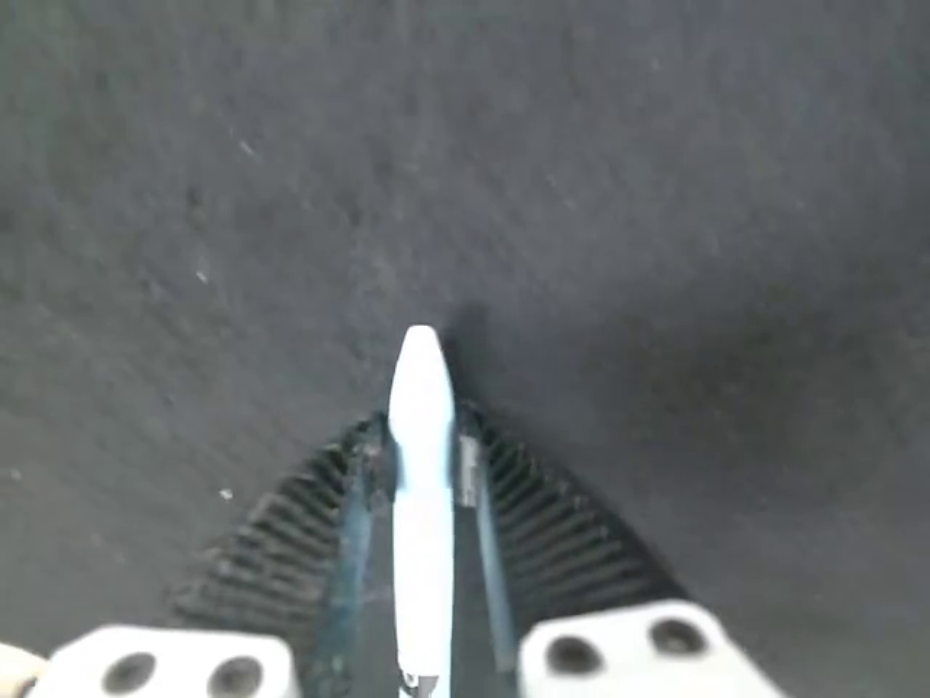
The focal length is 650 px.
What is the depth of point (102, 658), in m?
0.073
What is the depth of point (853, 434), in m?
0.129
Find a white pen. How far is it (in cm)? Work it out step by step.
Location: (422, 407)
Endpoints: (393, 511), (452, 511)
Apparent span = 452 - 393 = 59 px
True span ≈ 1.2 cm
Depth = focal length * true span / apparent span = 650 * 1.2 / 59 = 13.2 cm
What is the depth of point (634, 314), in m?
0.121
